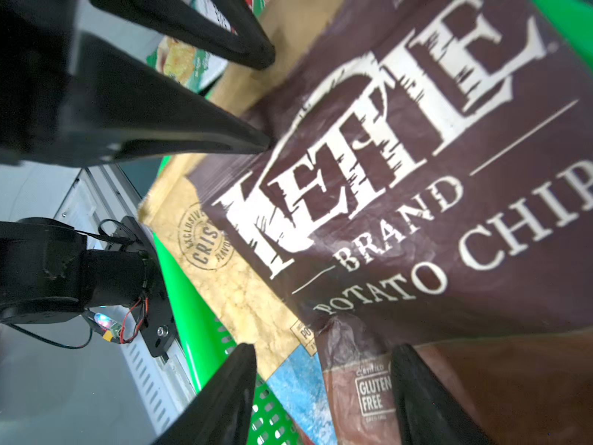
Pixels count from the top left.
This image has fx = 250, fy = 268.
Prompt: Distance of pixel (493, 76) relative to pixel (71, 407), in inches? No need to be exact.
Response: 23

Prompt: Estimate, in the real 3D scene, the distance from pixel (66, 368) to pixel (544, 23). Measure in inches. No need to be exact.
Response: 24

Prompt: Need the camera-distance difference: pixel (71, 407) minus pixel (493, 76). Measure in inches. No need to be exact.
Response: 12

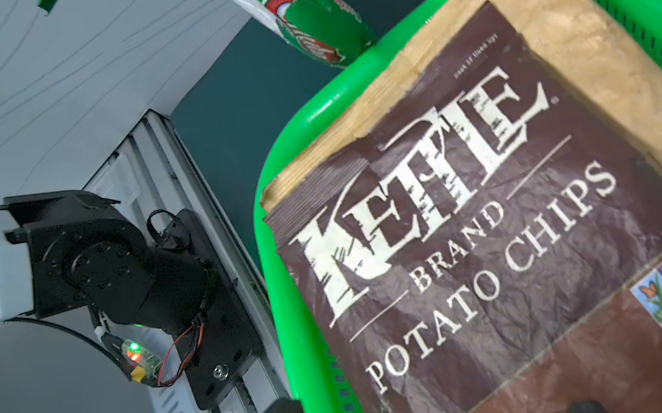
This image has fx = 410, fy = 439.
Prompt: Distance of pixel (255, 316) relative to pixel (78, 395), in inches? No need to be exact.
Response: 9

Prompt: Estimate, in the real 3D scene, the distance from pixel (146, 356) to pixel (70, 73). Measure in inches. No need to be exact.
Response: 14

Prompt: Need the camera-distance difference: pixel (78, 395) minus pixel (146, 356). Measure in inches. No need to be exact.
Response: 3

